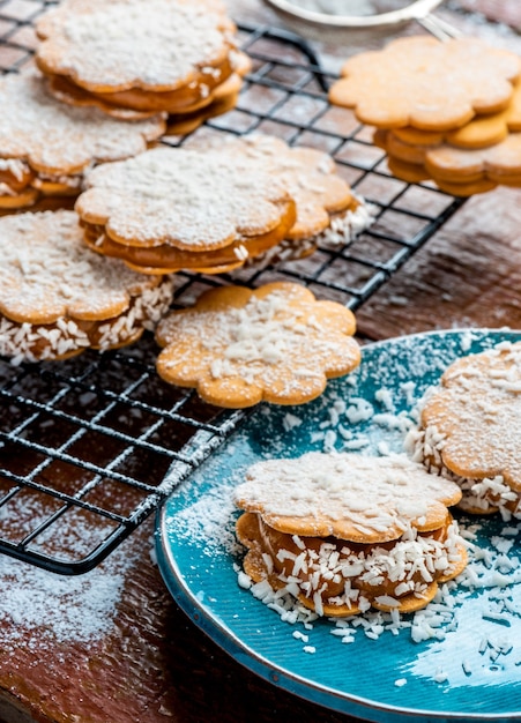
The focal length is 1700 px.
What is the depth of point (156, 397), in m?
0.554
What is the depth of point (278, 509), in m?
0.456
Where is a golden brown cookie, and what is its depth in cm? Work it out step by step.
Location: (350, 530)
Edges: (242, 516), (463, 546)
Size in pixels = sqrt((463 - 242)^2 + (546 - 516)^2) = 223 px
True size ≈ 6.0 cm
Depth = focal length * true size / size in pixels = 1700 * 6.0 / 223 = 45.7 cm
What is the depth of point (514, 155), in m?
0.592
